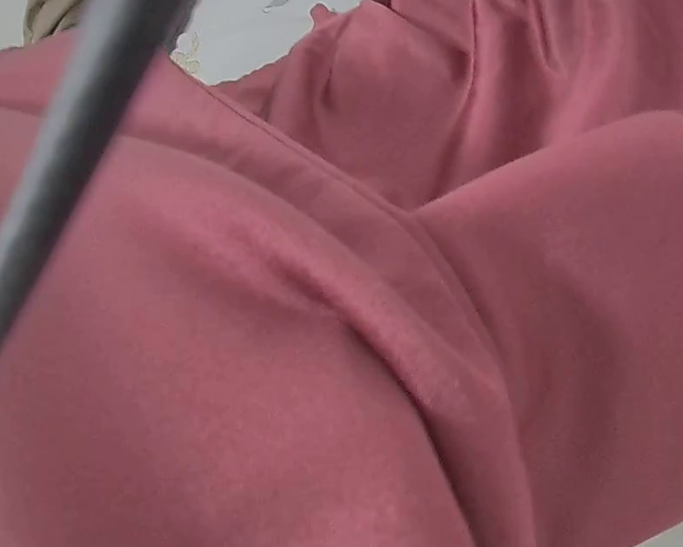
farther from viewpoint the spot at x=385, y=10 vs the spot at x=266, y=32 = The spot at x=266, y=32
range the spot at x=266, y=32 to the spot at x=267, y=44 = 0.016m
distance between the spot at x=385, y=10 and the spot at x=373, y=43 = 0.022m
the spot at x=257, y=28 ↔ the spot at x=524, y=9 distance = 0.308m
